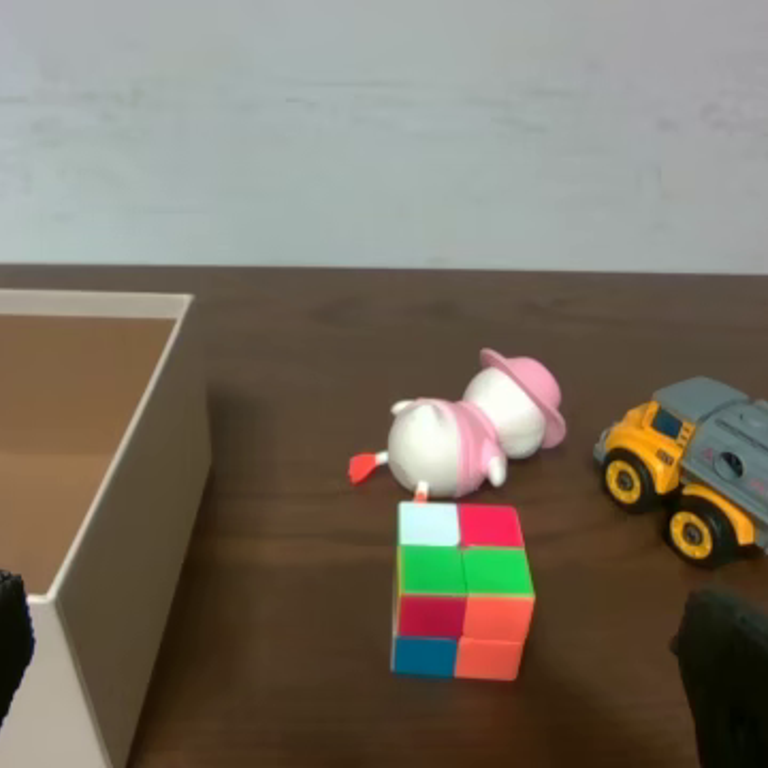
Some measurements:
The coloured cube at (466,585) lies ahead of the gripper tips, along the gripper axis, by 12.9 cm.
Distance from the fingertips to the truck: 27.7 cm.
To center on the coloured cube at (466,585), the arm must translate right.
